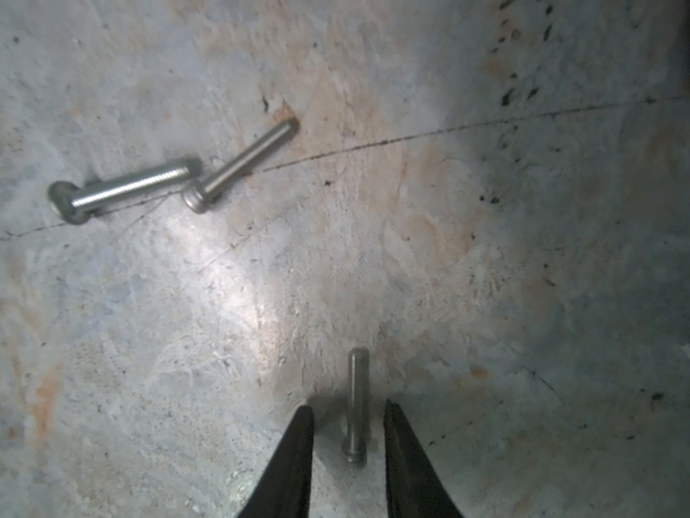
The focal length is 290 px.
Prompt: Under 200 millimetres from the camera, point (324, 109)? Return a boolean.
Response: true

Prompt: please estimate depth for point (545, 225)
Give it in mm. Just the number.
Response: 88

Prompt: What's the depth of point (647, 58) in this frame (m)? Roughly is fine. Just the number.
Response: 0.08

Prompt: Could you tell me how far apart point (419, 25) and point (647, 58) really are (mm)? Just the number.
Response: 63

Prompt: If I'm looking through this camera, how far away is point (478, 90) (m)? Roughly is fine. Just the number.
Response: 0.08

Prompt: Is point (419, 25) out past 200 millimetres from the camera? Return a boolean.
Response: false

